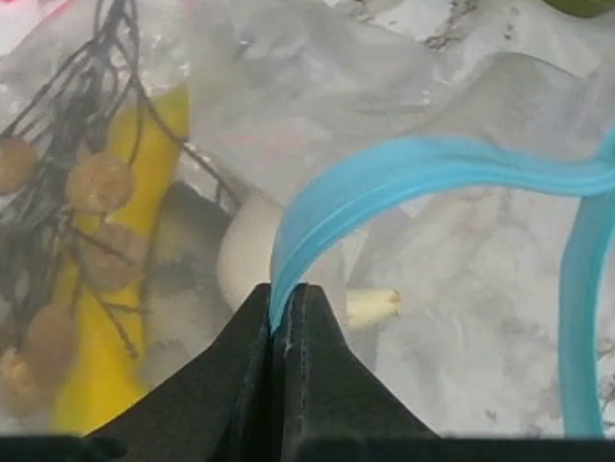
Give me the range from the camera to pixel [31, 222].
Its depth is about 12.1 in.
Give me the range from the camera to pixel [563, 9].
Its depth is about 18.1 in.
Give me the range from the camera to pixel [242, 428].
Its depth is about 3.2 in.
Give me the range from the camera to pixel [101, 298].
Its depth is about 11.7 in.
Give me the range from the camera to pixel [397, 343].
Its depth is about 14.5 in.
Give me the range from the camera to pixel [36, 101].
Its depth is about 12.6 in.
